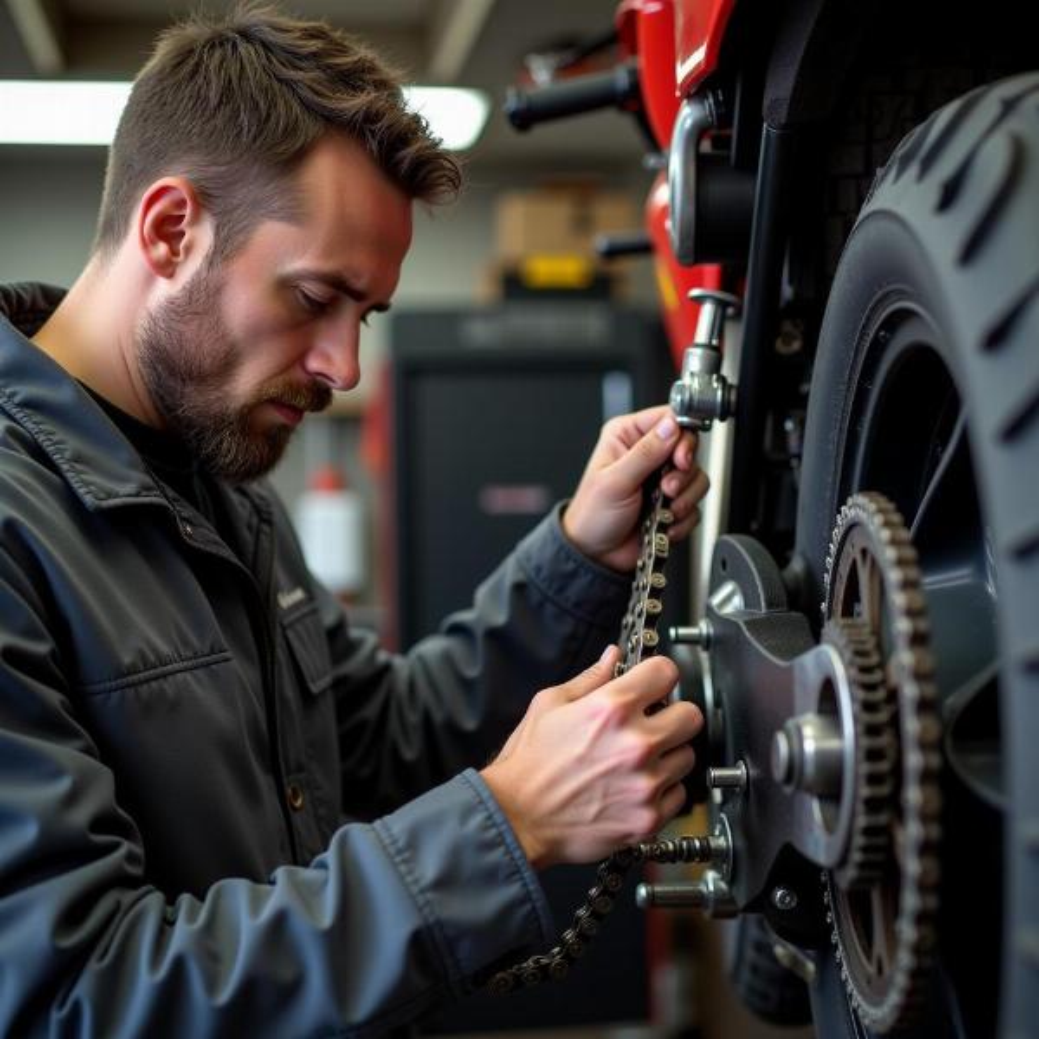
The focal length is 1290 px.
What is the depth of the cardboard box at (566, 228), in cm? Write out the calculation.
Edge pixels: (493, 226), (641, 217)
Physical size ≈ 40.7 cm
Size in the image = √((641 - 493)² + (226 - 217)²) = 148 px
Distance = focal length · physical size / size in the image = 1290 · 40.7 / 148 = 354.8 cm
